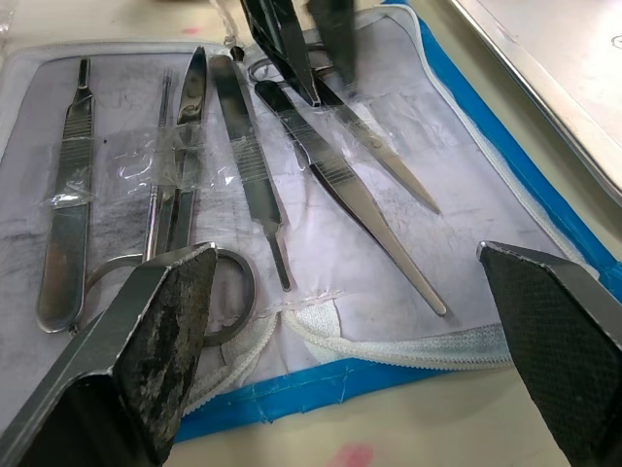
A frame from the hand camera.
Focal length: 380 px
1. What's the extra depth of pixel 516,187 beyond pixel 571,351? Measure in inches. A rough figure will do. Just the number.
2
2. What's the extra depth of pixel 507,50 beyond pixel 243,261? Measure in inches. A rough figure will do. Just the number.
2
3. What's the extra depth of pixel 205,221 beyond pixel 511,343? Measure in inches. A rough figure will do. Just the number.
1
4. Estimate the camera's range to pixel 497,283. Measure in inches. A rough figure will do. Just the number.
4
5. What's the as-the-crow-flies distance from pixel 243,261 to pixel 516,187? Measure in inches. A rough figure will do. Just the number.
3
